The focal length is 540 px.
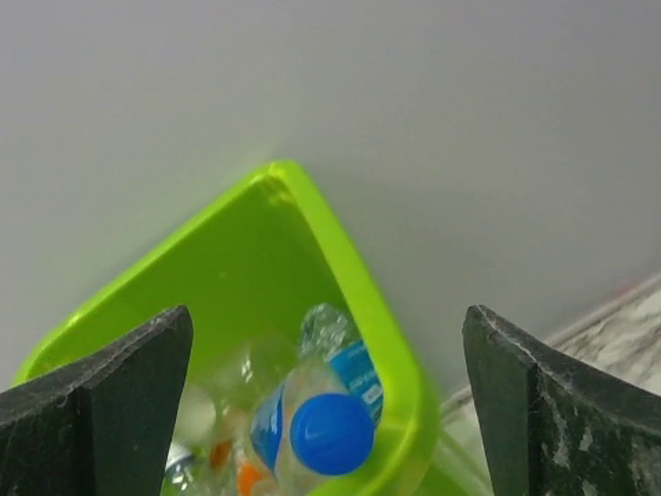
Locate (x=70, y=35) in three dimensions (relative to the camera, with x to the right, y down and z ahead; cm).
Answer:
(-18.0, -14.8, 37.6)

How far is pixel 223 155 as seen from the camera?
437mm

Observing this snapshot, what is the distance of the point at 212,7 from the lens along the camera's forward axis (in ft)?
1.25

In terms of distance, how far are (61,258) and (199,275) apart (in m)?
0.12

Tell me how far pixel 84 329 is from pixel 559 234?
1.503ft

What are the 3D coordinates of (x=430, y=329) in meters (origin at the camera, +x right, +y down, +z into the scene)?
(0.109, 0.088, 0.582)

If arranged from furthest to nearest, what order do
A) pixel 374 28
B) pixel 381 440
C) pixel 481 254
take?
pixel 481 254 → pixel 374 28 → pixel 381 440

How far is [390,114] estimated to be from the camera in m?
0.44

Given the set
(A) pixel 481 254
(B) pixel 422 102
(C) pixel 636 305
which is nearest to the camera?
(B) pixel 422 102

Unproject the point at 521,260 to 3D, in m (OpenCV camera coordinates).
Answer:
(0.198, 0.013, 0.553)

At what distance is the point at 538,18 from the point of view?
414 mm

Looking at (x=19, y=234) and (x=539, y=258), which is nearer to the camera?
(x=19, y=234)

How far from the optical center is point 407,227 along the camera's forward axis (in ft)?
1.66

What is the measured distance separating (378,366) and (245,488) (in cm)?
19.8

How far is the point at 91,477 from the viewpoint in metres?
0.09

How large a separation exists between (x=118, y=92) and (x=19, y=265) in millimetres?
177

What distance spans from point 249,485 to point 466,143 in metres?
0.32

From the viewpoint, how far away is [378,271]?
525mm

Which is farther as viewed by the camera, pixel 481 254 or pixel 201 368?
pixel 481 254

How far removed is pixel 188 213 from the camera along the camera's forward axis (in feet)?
1.50

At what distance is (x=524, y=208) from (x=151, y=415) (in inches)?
18.23

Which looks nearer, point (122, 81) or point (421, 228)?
point (122, 81)

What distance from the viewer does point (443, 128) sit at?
455 millimetres
